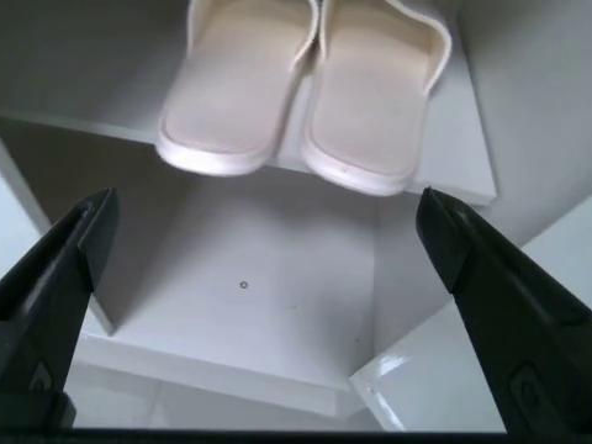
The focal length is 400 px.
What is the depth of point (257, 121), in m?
0.257
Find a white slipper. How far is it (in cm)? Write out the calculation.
Location: (252, 36)
Opposite edges: (181, 68), (293, 95)
Size in pixels = √((293 − 181)² + (95 − 68)²) = 115 px
True size ≈ 8.3 cm
Distance from the camera = focal length × true size / size in pixels = 400 × 8.3 / 115 = 28.9 cm
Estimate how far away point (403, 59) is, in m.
0.294
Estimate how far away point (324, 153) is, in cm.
24.3
